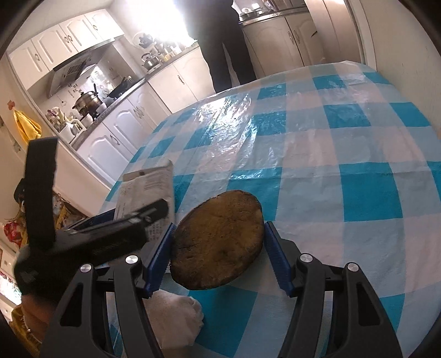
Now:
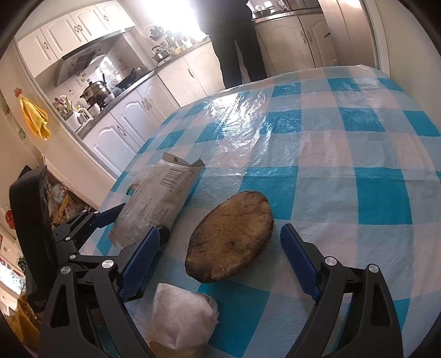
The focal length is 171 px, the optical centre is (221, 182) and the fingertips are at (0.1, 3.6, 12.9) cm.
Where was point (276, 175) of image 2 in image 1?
[261, 177]
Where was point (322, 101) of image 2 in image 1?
[307, 101]
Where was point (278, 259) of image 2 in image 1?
[265, 260]
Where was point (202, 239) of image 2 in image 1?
[189, 241]
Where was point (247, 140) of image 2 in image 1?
[232, 144]
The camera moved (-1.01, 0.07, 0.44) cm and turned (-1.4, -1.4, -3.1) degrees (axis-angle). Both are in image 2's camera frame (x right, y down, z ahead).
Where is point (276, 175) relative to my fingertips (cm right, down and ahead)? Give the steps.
Match in image 1: (261, 177)
Lens distortion: too large to triangulate
Estimated depth ≈ 16.2 cm
Right of the camera ≈ 5.4 cm
Down from the camera ≈ -0.7 cm
From the fingertips = (right, down, depth) − fingertips = (5.4, -0.7, 16.2) − (0.1, 3.6, 12.9) = (5.3, -4.3, 3.3) cm
Between the fingers? no
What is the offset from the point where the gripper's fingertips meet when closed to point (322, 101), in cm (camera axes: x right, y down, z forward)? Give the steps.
Match in image 1: (307, 101)
Lens distortion: too large to triangulate
Estimated depth ≈ 20.3 cm
Right of the camera ≈ 15.3 cm
Down from the camera ≈ -12.3 cm
From the fingertips = (right, down, depth) − fingertips = (15.3, -12.3, 20.3) − (0.1, 3.6, 12.9) = (15.2, -15.9, 7.4) cm
Between the fingers? no
